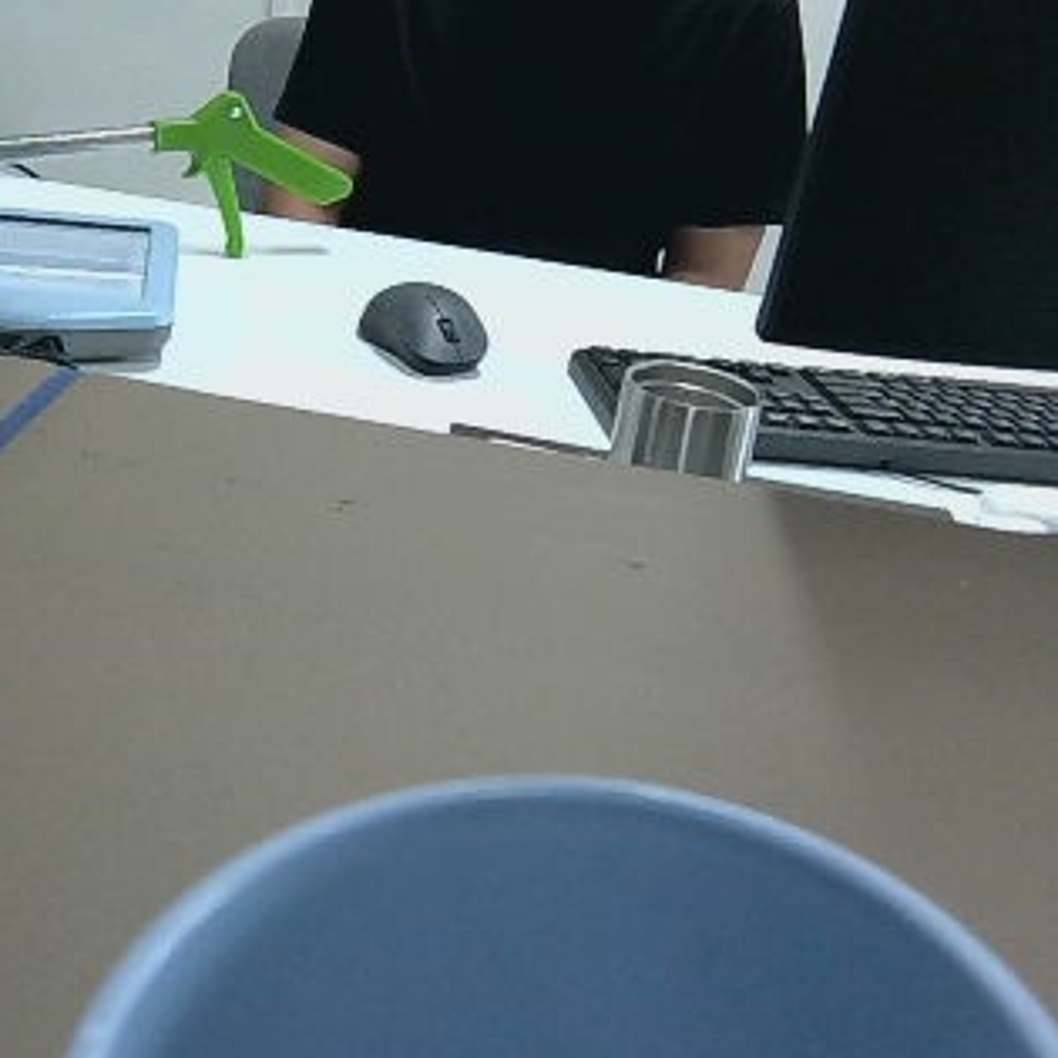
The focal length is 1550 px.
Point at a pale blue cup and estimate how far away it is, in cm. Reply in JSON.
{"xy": [498, 999], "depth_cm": 16.6}
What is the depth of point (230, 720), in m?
0.396
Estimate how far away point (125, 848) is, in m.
0.342
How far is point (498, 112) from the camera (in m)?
1.427
